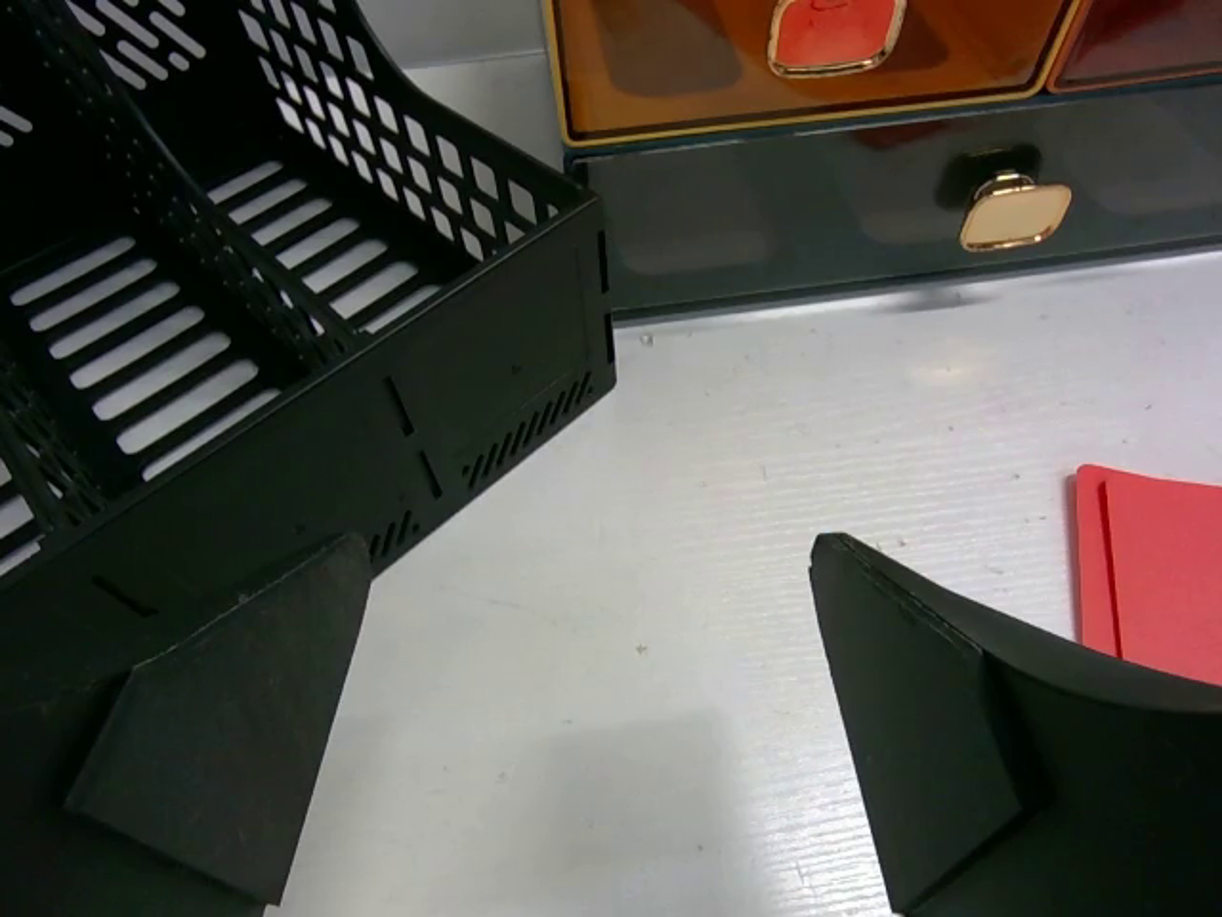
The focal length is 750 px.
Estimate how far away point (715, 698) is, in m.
0.221
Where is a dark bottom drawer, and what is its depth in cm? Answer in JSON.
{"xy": [766, 214], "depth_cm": 27.5}
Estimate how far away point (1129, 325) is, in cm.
29.7
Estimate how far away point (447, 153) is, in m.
0.300
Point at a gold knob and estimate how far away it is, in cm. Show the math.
Pixel: (1016, 211)
Opposite edges: (1007, 249), (1027, 175)
Size in pixels = √((1027 − 1007)² + (249 − 175)²) = 77 px
True size ≈ 2.9 cm
Depth = focal length × true size ÷ size in pixels = 750 × 2.9 ÷ 77 = 28.2 cm
